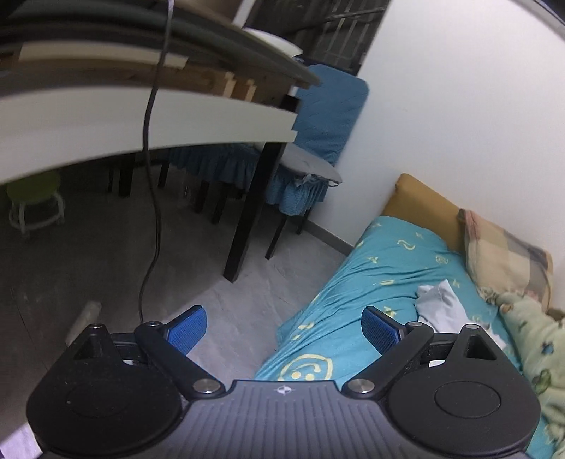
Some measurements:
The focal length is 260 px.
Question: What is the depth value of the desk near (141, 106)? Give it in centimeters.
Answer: Approximately 25.7 cm.

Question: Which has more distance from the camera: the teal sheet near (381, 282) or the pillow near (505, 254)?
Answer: The pillow, I'd say.

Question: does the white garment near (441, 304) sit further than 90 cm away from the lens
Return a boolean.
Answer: False

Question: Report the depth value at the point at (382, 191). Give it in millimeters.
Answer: It's about 1277 mm away.

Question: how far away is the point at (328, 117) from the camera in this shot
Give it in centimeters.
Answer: Approximately 122.7 cm.

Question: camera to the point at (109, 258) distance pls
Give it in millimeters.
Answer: Depth: 843 mm.

